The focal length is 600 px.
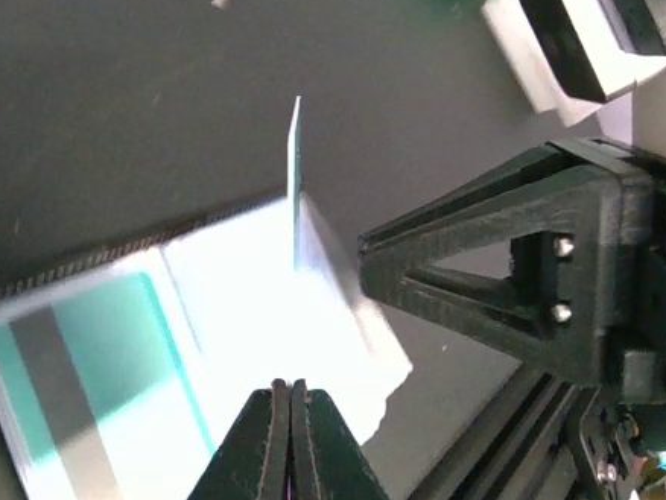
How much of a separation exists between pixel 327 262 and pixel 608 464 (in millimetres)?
261

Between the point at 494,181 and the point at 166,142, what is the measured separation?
0.115 m

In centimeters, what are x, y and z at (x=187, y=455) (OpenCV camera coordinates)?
(-4.4, 6.2, 18.0)

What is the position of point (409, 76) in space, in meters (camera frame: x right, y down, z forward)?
(0.045, -0.103, 0.352)

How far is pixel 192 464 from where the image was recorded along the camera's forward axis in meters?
0.180

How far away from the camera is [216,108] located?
0.229m

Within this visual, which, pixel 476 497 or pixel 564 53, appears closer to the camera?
pixel 564 53

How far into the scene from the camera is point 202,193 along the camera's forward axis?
214mm

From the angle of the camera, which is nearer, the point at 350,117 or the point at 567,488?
the point at 350,117

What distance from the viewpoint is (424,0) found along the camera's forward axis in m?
0.395

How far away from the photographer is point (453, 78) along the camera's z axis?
39.6 centimetres

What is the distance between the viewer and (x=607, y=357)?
0.186 m

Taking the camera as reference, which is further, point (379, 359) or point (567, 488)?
point (567, 488)

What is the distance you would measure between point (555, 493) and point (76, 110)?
32.6 centimetres

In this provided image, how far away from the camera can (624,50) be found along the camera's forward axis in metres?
0.174

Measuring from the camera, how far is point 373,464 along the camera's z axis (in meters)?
0.250

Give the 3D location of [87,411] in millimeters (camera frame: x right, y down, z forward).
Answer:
(-67, 44, 159)

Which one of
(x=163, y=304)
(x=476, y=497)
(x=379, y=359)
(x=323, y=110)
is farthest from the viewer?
(x=476, y=497)

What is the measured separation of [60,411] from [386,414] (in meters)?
0.147

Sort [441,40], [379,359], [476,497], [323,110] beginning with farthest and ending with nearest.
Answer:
1. [441,40]
2. [476,497]
3. [323,110]
4. [379,359]

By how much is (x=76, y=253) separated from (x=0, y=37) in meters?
0.070

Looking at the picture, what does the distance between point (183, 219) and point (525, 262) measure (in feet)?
0.394

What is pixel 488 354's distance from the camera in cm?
34.1
